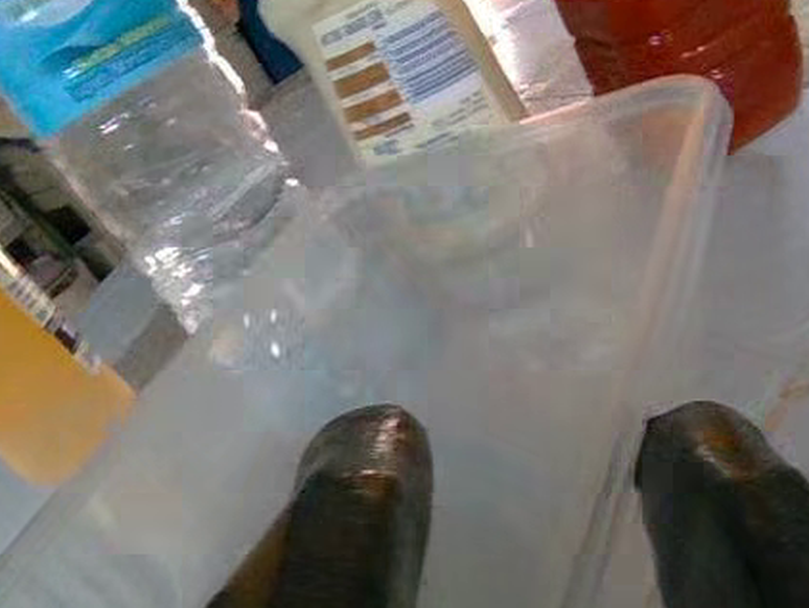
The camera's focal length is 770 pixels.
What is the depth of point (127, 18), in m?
0.209
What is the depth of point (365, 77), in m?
0.214
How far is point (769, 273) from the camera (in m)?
0.176
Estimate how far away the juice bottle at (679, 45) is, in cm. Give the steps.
Physical size: about 6.1 cm
Edge pixels: (577, 45), (800, 45)
Size in pixels = 800 - 577 = 223 px
Depth = focal length * physical size / size in pixels = 770 * 6.1 / 223 = 21.1 cm
